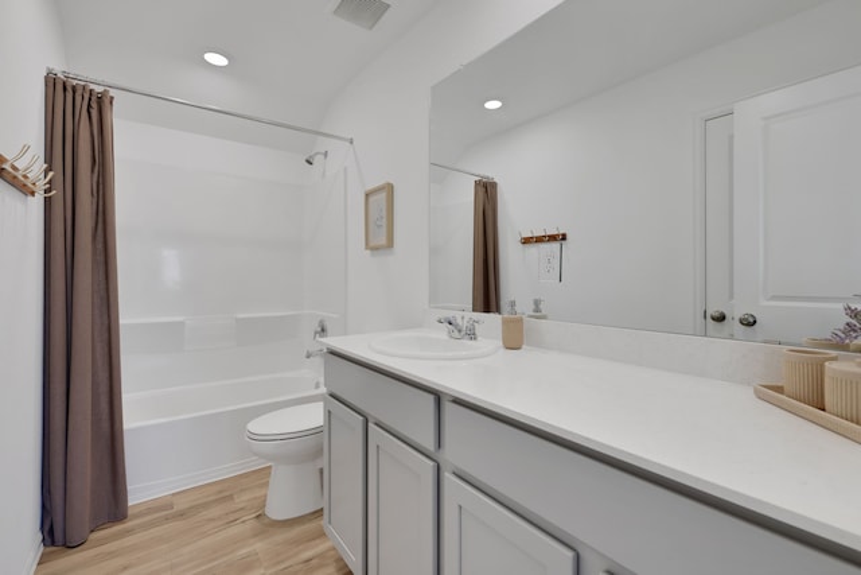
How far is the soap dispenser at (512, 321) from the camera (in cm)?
139.3
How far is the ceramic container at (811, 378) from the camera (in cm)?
74.3
